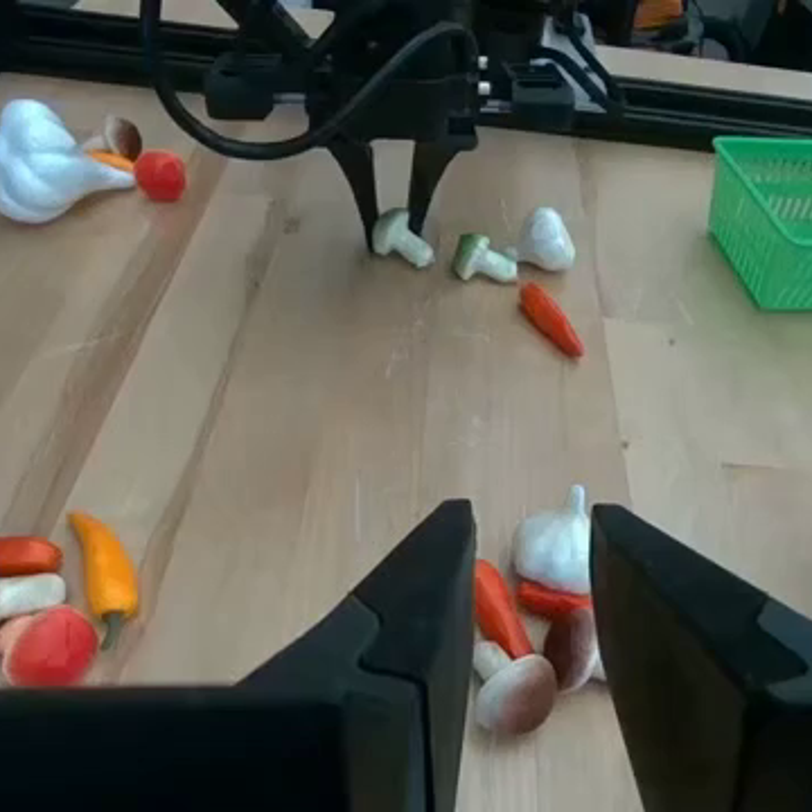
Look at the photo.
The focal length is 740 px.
### Is the garlic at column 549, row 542 more or less of a hazard to an arm working on the left side of the view than to one on the right?
less

### Suppose the orange carrot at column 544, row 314 and a cup placed at the exact middle of the image trade positions. Which way does the cup travel, right or left?
right

